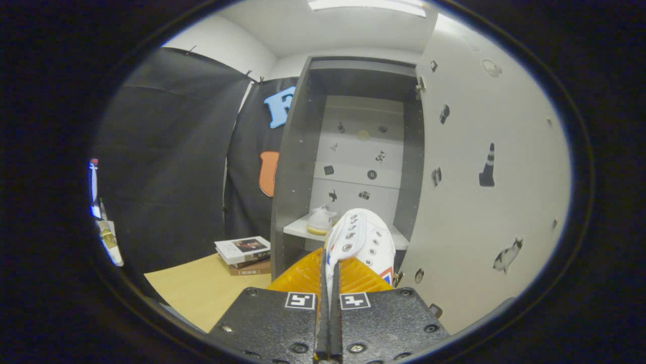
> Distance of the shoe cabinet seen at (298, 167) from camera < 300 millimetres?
No.
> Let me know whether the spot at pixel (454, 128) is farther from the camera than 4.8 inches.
Yes.
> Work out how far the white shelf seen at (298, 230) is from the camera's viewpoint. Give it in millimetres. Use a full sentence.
The distance from the camera to the white shelf seen at (298, 230) is 438 millimetres.
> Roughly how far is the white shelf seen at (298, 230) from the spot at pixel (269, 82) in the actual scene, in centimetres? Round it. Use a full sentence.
Going straight from the white shelf seen at (298, 230) to the spot at pixel (269, 82) covers 125 centimetres.
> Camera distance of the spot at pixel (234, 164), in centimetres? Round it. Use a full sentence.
Seen from the camera, the spot at pixel (234, 164) lies at a depth of 95 centimetres.
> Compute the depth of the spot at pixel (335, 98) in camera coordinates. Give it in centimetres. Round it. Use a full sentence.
Measured from the camera, the spot at pixel (335, 98) is 66 centimetres away.
